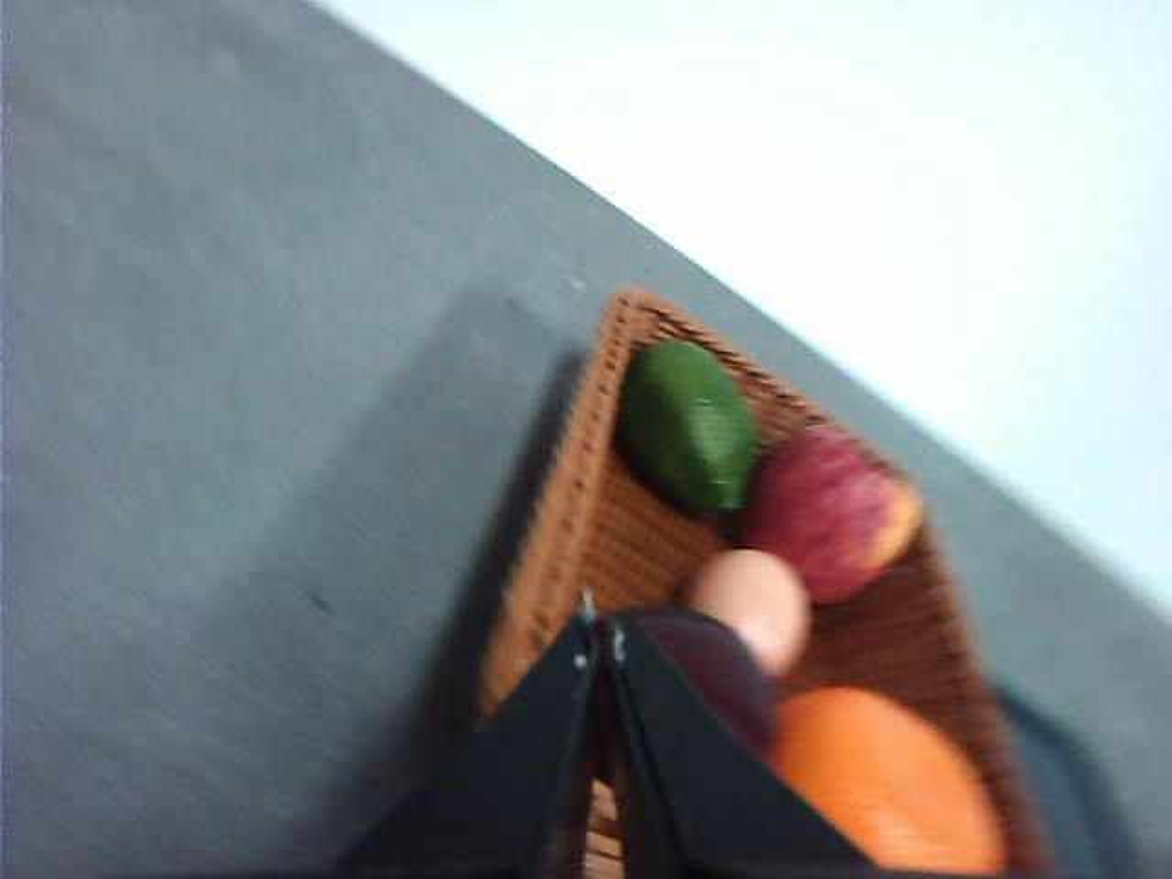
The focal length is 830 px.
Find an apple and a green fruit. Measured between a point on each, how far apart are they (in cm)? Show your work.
Apple: pixel (828, 515), depth ~ 35.0 cm
Green fruit: pixel (687, 427), depth ~ 35.8 cm
Gap in the image plane ~ 6.9 cm
Depth gap = 35.8 - 35.0 = 0.8 cm
Straight-line distance = sqrt(gap in the image plane**2 + depth gap**2) = sqrt(6.9**2 + 0.8**2) = 6.9 cm
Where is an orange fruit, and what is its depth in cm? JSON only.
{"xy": [883, 779], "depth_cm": 23.0}
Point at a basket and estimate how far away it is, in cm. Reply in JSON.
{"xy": [552, 552], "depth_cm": 22.2}
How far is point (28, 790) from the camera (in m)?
0.172
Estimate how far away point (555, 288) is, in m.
0.514
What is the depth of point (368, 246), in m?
0.416
